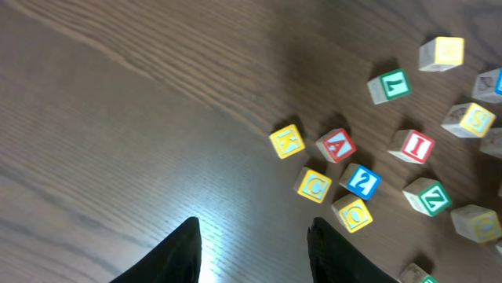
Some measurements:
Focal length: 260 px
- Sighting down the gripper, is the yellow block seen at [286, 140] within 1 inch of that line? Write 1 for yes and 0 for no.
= 0
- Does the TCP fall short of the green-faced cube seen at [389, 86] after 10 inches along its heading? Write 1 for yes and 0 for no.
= 0
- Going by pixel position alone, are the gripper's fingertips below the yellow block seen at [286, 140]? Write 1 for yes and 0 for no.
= 1
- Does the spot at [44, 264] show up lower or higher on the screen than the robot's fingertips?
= lower
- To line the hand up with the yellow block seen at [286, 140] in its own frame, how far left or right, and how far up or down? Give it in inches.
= 1 right; 2 down
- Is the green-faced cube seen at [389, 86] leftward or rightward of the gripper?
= right
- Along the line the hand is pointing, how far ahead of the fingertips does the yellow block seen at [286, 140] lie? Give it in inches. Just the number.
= 7
